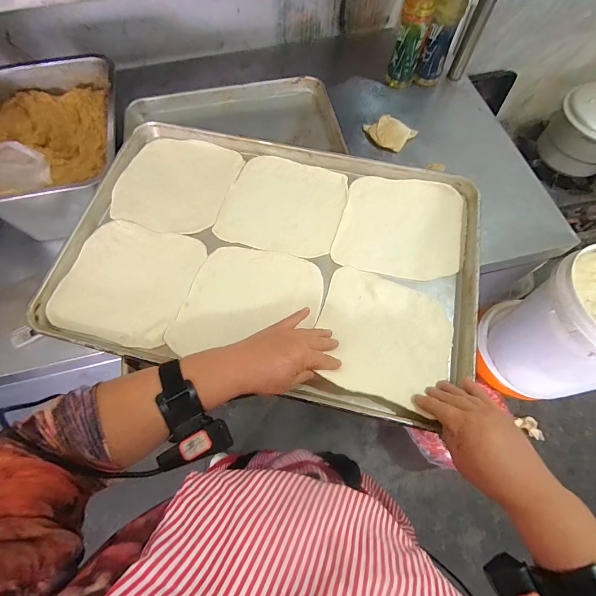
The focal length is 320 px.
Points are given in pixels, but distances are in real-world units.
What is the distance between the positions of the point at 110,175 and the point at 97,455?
0.453m

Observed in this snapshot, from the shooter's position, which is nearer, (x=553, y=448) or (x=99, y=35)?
(x=99, y=35)

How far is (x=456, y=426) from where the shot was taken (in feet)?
1.116

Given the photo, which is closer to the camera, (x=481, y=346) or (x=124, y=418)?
(x=124, y=418)

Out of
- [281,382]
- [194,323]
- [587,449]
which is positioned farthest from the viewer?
[587,449]

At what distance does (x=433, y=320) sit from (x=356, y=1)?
96.7 cm

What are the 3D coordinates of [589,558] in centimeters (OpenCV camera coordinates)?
(23.2, 20.8, 25.8)

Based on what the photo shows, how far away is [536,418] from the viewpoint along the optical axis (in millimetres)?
1276

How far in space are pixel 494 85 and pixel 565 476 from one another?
1480mm

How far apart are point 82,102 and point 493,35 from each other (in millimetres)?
1270

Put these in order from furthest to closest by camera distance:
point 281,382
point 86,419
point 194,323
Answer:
point 194,323, point 281,382, point 86,419

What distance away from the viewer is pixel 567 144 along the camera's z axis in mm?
1177

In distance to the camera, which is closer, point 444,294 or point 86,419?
point 86,419

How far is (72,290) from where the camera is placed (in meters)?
0.484

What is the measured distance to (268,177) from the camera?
564mm

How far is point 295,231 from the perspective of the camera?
1.751ft

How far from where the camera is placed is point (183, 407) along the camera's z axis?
1.052 feet

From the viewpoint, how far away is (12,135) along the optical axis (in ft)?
2.042

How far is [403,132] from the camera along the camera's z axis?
76.0cm

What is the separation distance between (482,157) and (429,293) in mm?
530

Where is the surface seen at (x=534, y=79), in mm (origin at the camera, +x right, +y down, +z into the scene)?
(911, -841, 1249)

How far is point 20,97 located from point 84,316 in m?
0.572

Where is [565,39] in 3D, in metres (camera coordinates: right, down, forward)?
(0.953, -0.921, 1.153)
